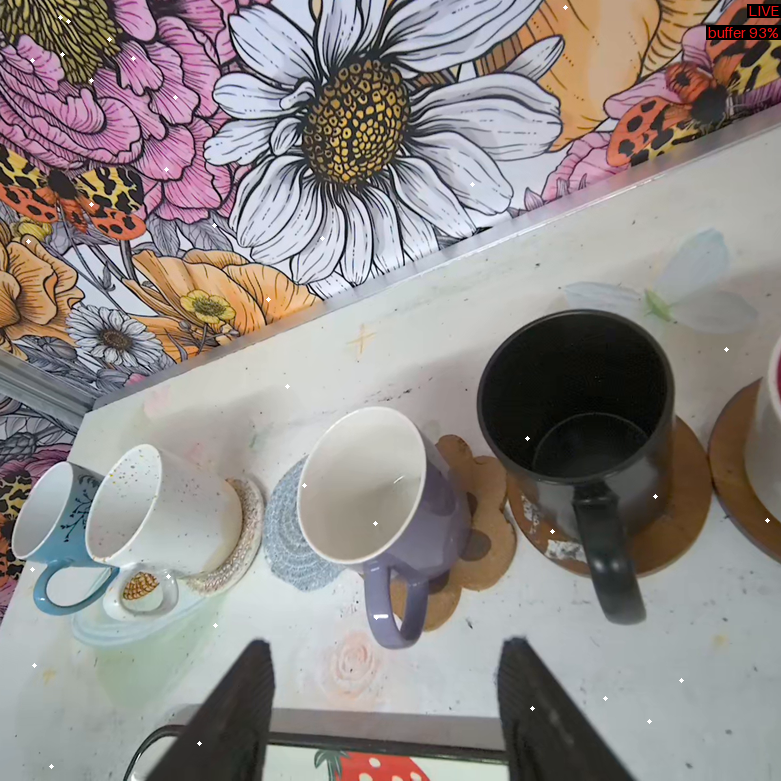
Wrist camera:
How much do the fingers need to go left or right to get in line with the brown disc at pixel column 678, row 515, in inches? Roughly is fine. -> 6 inches to the right
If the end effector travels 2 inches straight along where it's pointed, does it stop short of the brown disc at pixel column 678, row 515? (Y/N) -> Y
